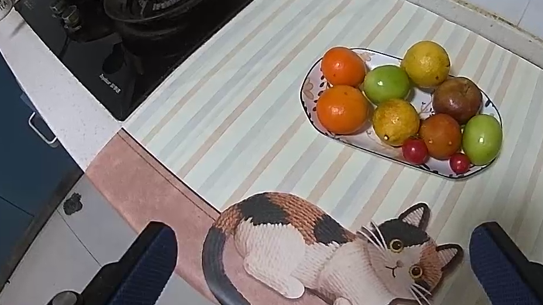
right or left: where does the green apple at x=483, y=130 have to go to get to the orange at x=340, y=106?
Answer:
left
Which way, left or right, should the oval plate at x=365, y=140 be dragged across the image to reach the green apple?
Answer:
right
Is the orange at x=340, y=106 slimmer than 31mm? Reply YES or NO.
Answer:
NO
